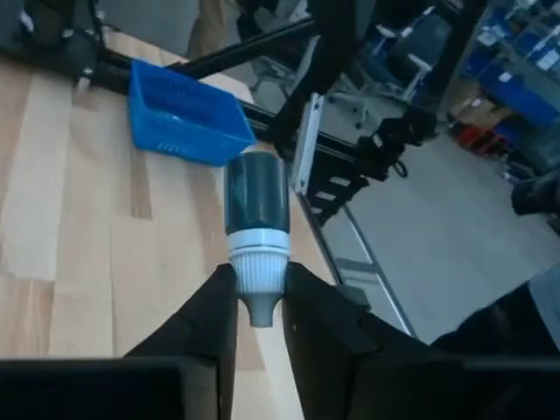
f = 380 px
Break down the path from the hand to the small cylinder seen at <258, 216> into its three gripper-frame parts.
Answer: 2 mm to the left, 19 mm up, 2 mm forward.
